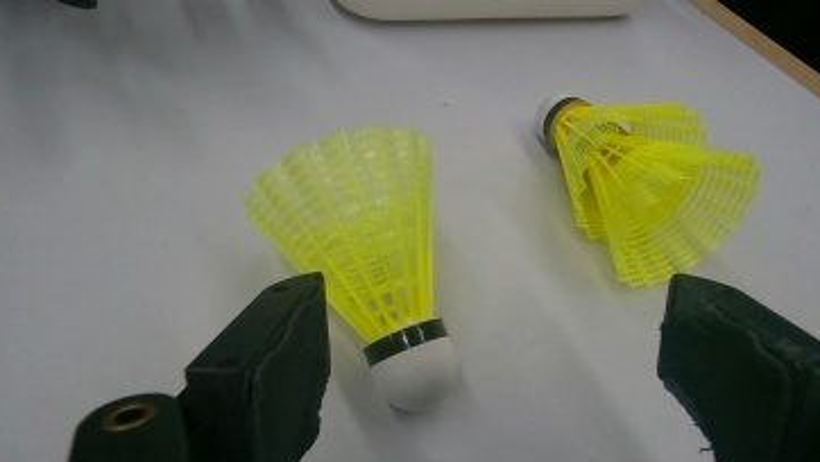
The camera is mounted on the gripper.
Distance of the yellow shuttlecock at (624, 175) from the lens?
roughly 19.4 centimeters
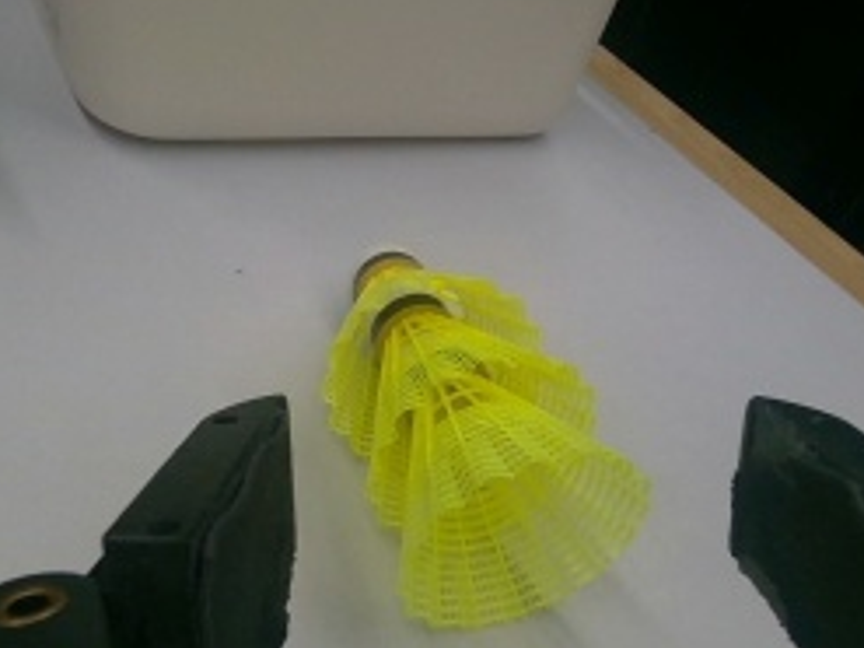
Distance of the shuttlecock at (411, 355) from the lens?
roughly 20.2 centimeters
